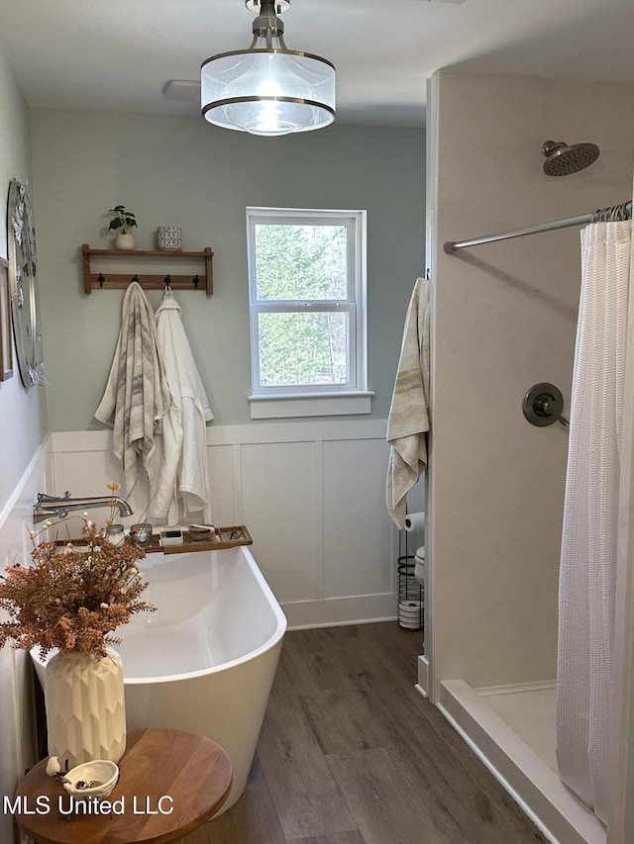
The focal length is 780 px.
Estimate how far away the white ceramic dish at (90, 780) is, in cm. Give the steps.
Edges: (61, 779), (118, 779)
Physical size ≈ 12.8 cm
Size in pixels = 118 − 61 = 57 px
Distance from the camera = focal length × physical size / size in pixels = 780 × 12.8 / 57 = 175.2 cm
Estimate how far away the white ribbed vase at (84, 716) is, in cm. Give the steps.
Edges: (72, 653), (72, 767)
Physical size ≈ 26.3 cm
Size in pixels = 767 − 653 = 114 px
Distance from the camera = focal length × physical size / size in pixels = 780 × 26.3 / 114 = 179.9 cm
